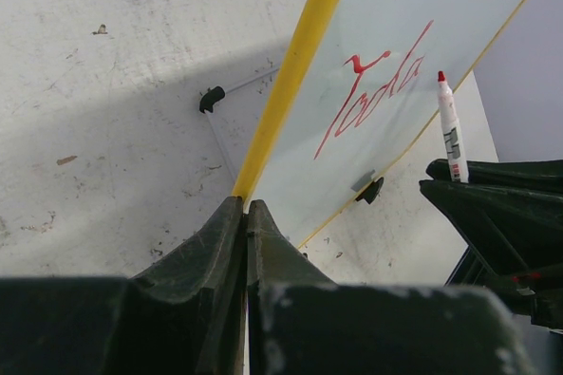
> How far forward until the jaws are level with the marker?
About 81 mm.
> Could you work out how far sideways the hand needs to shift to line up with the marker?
Should be 113 mm to the right.
